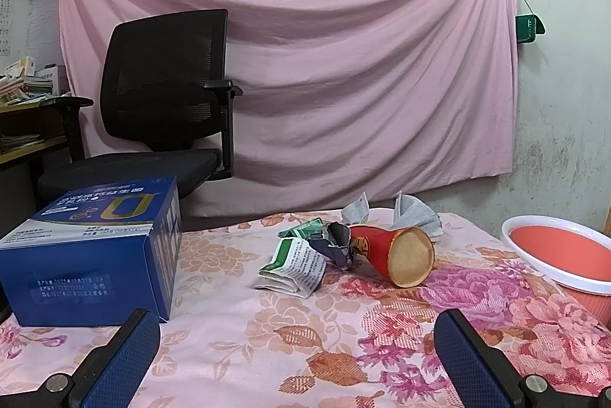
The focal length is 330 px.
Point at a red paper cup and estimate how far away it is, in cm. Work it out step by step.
Position in the image: (403, 257)
Endpoints: (390, 281), (392, 231)
Apparent size = √((392 - 390)² + (281 - 231)²) = 50 px
True size ≈ 4.2 cm
Distance = focal length × true size / apparent size = 330 × 4.2 / 50 = 27.7 cm
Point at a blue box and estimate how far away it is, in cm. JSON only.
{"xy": [95, 257], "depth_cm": 20.0}
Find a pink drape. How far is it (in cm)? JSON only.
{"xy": [376, 74], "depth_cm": 111.2}
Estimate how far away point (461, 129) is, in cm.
118.8
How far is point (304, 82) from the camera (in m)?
1.086
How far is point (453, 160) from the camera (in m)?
1.245
